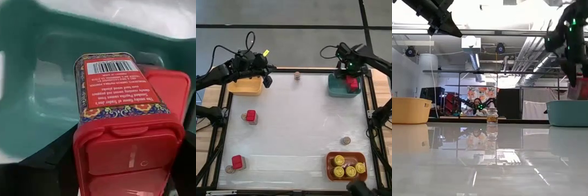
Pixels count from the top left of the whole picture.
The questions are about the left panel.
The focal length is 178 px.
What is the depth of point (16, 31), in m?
0.17
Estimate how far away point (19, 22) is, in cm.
16.1
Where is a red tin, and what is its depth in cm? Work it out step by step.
Position in the image: (121, 117)
Endpoints: (79, 123), (183, 126)
Size in the image = √((183 − 79)² + (126 − 123)²) = 104 px
Real size ≈ 4.2 cm
Depth = focal length × real size / size in the image = 178 × 4.2 / 104 = 7.2 cm
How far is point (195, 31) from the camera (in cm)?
23.6
